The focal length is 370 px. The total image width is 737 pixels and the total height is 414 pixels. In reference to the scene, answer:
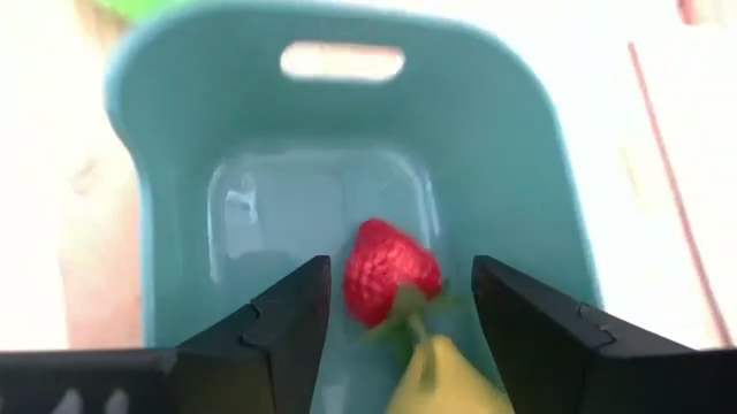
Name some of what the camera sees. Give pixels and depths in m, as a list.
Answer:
- tub floor [265, 207]: 0.119 m
- yellow lemon [445, 376]: 0.097 m
- red strawberry [389, 274]: 0.107 m

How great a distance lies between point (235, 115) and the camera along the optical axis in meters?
0.11

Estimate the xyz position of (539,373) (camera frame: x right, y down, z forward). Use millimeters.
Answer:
(33, 32, 73)

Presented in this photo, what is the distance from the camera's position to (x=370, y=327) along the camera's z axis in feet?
0.37

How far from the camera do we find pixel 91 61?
0.11 metres

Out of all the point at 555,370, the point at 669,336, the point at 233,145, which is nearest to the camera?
the point at 555,370

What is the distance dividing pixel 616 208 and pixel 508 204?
0.09 metres

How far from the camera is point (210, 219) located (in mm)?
113

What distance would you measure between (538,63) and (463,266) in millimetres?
105

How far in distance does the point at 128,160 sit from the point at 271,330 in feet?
0.26

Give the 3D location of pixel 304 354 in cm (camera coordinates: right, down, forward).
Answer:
(-1.4, 3.0, 7.8)

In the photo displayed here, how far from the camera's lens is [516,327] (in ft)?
0.27

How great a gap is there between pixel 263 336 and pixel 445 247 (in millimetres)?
85

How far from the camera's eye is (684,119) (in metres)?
0.19

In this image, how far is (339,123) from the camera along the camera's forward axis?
124 millimetres

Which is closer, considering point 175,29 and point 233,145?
point 175,29

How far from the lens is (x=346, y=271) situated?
113 mm

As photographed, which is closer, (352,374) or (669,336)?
(352,374)
